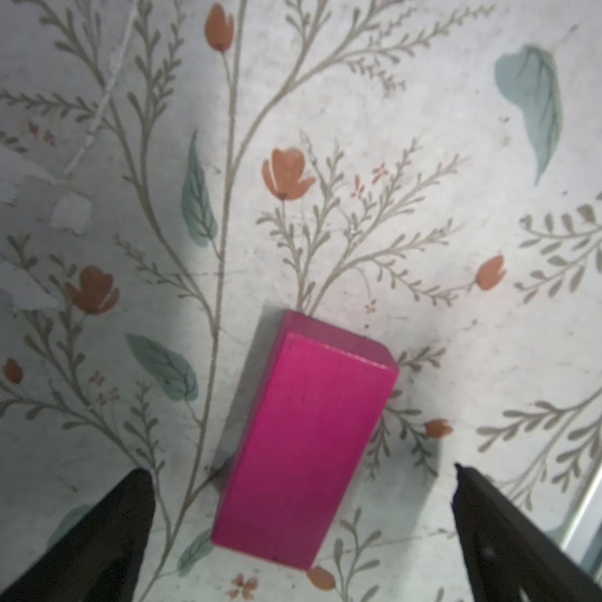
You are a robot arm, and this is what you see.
Query: Say the move that gets the fingers lined up with the small bright-pink block @ (330, 371).
Options: 0.7 centimeters right / 3.4 centimeters up | 0.7 centimeters right / 3.4 centimeters down
Result: 0.7 centimeters right / 3.4 centimeters up
